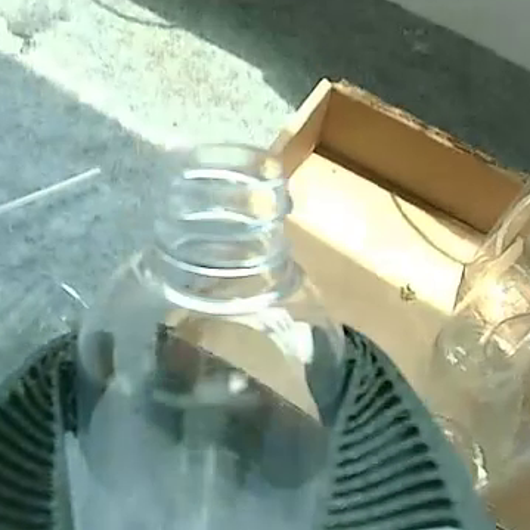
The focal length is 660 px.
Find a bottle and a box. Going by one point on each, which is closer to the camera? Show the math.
Bottle: pixel (210, 346), depth ≈ 10.8 cm
Box: pixel (397, 200), depth ≈ 33.7 cm
Compare the depths: 10.8 < 33.7
Answer: bottle
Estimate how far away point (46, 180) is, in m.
0.313
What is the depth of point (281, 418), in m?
0.109
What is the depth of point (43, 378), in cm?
10.6
